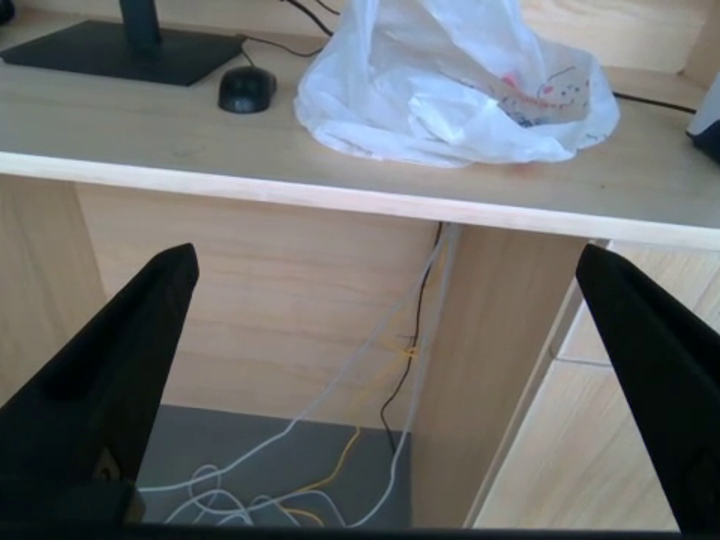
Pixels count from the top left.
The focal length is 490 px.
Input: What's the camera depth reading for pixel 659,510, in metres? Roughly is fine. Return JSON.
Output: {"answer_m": 0.54}
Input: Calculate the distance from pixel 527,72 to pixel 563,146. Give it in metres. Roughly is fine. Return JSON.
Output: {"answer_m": 0.19}
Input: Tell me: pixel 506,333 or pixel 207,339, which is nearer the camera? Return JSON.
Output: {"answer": "pixel 506,333"}
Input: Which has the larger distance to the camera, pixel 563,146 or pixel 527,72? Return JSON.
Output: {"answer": "pixel 527,72"}
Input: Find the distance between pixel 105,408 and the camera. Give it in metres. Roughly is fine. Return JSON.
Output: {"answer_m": 0.08}
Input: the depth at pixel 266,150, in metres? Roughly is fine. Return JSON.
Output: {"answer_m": 0.39}
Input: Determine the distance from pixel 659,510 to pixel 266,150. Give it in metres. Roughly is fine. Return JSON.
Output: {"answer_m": 0.57}
